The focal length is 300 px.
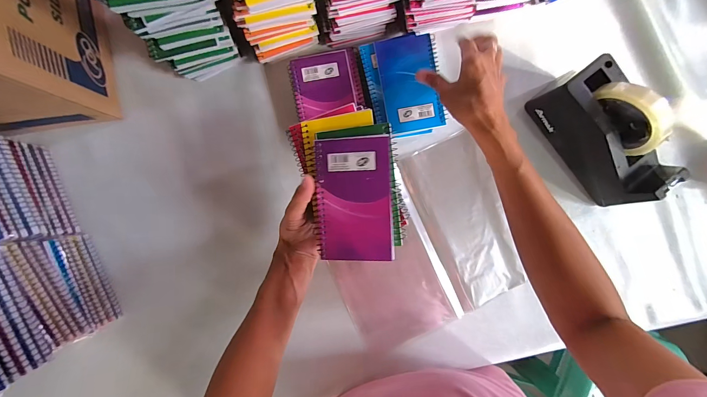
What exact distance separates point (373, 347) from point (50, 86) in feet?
1.72

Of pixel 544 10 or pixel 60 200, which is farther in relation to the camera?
pixel 544 10

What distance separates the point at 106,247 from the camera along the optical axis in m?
0.44

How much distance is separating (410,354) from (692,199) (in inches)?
20.33

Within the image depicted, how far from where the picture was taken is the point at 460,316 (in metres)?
0.47

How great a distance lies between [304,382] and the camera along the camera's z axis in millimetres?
447

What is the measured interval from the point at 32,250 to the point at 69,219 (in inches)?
2.78

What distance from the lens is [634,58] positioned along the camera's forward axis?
0.48 m

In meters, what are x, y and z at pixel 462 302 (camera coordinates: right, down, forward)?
(0.168, 0.162, 0.467)

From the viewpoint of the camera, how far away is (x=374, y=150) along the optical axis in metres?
0.31

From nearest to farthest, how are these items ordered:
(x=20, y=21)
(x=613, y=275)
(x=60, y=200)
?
1. (x=20, y=21)
2. (x=60, y=200)
3. (x=613, y=275)

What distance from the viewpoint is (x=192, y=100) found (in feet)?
1.45

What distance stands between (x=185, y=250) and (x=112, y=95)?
9.42 inches

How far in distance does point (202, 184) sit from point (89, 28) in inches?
9.62

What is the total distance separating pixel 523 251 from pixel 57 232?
58.3cm

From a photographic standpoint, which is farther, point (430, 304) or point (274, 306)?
point (430, 304)

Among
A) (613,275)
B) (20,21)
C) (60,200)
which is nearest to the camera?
(20,21)

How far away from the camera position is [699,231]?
0.49m

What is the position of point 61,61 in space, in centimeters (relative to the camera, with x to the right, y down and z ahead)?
(-33.2, -15.6, 34.3)

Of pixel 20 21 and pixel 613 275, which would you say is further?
pixel 613 275

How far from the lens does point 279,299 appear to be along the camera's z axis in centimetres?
33.8

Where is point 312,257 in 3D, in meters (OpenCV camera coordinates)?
(-0.050, 0.073, 0.369)

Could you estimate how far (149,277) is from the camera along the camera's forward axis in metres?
0.45
